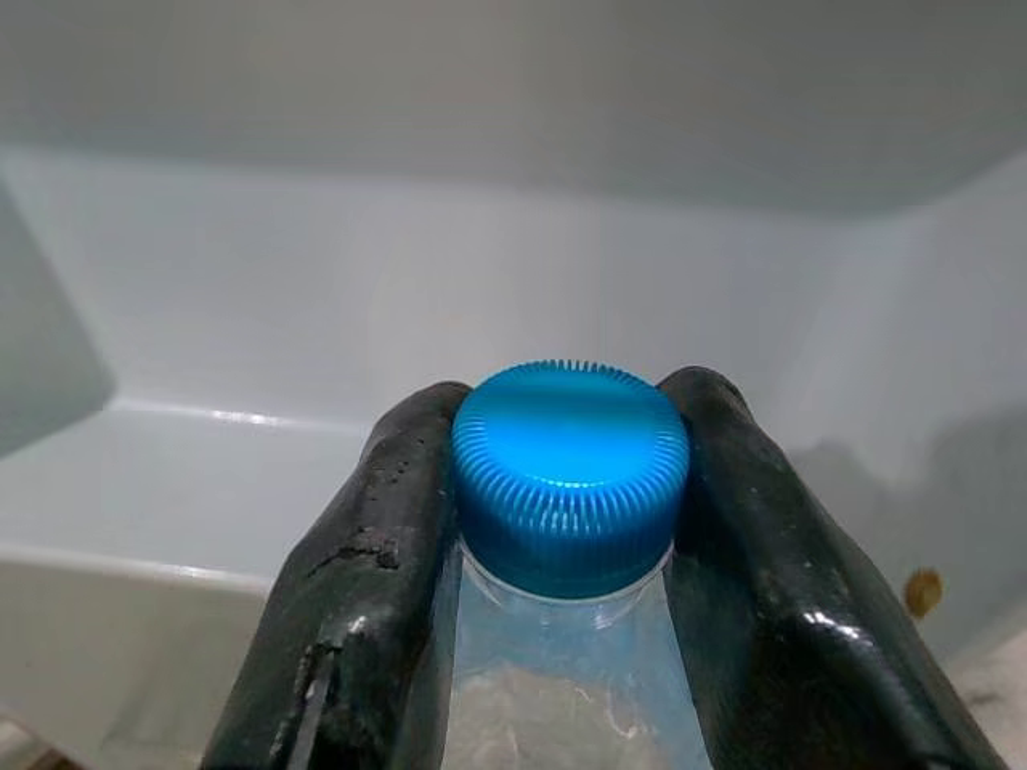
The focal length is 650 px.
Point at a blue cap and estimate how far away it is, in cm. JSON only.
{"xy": [570, 472], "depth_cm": 7.2}
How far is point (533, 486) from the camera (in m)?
0.07
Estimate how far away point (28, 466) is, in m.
0.22
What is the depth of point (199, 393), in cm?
23.2
